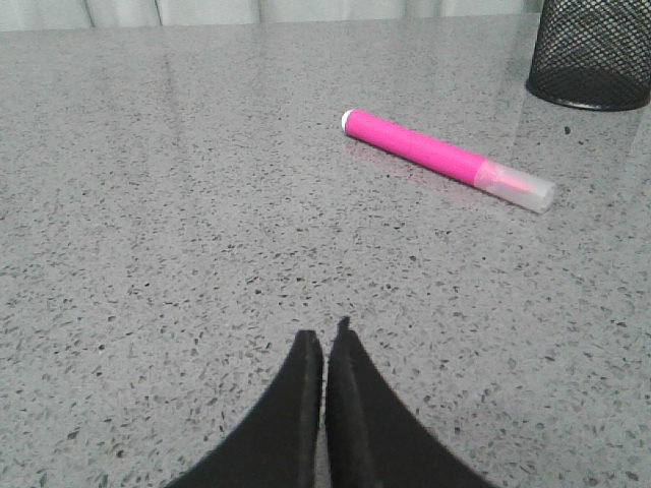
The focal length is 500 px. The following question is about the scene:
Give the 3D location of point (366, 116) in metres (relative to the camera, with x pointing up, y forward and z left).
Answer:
(0.065, 0.303, -0.024)

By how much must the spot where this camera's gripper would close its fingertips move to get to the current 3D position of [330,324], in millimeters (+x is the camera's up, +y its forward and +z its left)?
(-4, 67, -2)

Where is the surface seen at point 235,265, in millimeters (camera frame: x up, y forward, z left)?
(-18, 213, 39)

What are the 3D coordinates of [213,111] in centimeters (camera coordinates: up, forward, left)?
(8.0, 35.5, 8.0)

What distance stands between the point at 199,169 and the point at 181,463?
0.578 feet

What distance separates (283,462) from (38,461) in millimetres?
116

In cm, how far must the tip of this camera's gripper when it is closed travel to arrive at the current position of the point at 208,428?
5.7

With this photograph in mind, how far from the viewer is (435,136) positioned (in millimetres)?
312

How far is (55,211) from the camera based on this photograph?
0.830 ft

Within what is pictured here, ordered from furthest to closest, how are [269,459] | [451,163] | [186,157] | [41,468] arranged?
[186,157], [451,163], [41,468], [269,459]

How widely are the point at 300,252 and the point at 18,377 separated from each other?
0.111 metres

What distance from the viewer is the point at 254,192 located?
0.861ft

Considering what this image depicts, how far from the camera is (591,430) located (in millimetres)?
146

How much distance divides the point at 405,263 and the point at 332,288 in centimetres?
3.4

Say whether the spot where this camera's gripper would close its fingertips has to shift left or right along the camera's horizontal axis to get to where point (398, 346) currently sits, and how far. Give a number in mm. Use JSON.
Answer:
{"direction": "right", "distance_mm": 25}

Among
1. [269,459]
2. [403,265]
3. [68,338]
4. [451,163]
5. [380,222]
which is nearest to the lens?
[269,459]

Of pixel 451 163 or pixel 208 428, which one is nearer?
pixel 208 428

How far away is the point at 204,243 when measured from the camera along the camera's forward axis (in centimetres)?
22.7

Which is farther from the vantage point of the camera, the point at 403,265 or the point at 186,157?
the point at 186,157

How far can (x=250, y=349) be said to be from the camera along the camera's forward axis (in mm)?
175

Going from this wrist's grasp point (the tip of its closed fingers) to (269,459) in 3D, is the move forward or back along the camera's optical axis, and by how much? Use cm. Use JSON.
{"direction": "back", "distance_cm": 5.0}

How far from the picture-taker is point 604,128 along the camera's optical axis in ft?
1.018

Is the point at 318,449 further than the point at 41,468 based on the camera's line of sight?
No

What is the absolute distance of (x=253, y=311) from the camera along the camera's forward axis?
190 mm

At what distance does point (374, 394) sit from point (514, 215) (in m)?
0.177

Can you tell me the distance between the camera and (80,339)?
0.596 ft

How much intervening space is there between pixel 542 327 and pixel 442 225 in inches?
2.70
